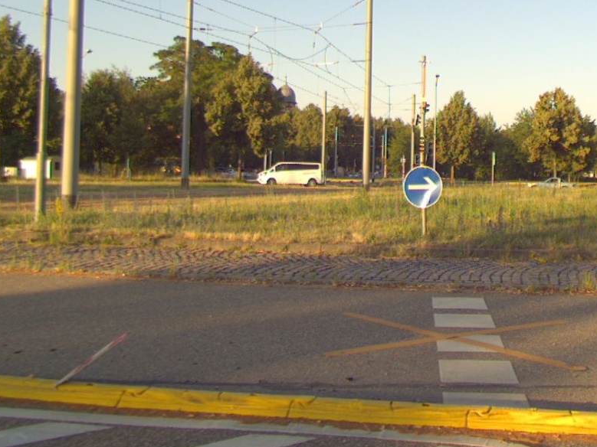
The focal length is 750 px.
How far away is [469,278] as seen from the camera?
26.4 feet

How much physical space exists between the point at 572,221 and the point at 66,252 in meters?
7.66

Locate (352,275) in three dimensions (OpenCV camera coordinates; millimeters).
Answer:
(610, 539, 8351)

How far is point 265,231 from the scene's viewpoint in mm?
11087

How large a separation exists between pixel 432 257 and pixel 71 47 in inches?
423

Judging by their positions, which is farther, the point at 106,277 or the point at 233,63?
the point at 233,63

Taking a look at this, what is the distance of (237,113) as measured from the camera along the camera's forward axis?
70.1m

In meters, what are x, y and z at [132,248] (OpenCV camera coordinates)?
(-2.06, 0.28, 10.18)

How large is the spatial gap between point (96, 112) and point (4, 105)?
13.6 meters

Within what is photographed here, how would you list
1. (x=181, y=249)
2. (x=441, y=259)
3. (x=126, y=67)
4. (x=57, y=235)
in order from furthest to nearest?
(x=126, y=67) → (x=57, y=235) → (x=181, y=249) → (x=441, y=259)

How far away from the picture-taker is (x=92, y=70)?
246 ft

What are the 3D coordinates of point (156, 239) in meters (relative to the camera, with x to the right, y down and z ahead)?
(-1.94, 0.19, 11.13)

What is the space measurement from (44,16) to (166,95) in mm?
64882

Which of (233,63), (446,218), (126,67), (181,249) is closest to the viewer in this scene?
(181,249)

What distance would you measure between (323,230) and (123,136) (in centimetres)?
5788

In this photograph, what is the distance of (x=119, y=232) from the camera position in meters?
11.4

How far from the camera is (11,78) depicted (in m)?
59.2

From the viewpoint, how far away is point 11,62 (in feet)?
196

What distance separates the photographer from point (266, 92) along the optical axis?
69648 millimetres

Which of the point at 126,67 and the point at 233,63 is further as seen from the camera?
the point at 126,67

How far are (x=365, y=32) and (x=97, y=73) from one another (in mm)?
47223

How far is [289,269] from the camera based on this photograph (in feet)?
28.5

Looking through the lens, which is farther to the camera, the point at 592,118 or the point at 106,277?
the point at 592,118
